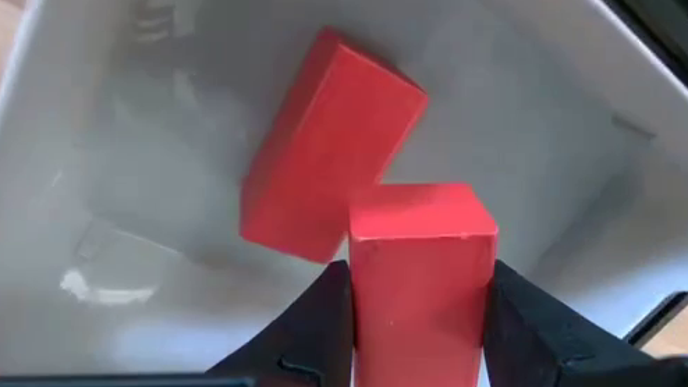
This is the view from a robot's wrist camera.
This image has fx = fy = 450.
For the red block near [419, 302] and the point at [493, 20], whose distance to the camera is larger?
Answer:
The more distant is the point at [493, 20].
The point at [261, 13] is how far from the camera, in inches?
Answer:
5.3 inches.
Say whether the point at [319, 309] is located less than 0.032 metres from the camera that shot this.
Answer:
No
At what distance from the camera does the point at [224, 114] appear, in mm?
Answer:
I'd say 150 millimetres.
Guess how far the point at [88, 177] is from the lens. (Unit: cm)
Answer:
Somewhere near 15.2 centimetres.
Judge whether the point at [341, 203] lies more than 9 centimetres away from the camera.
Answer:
Yes
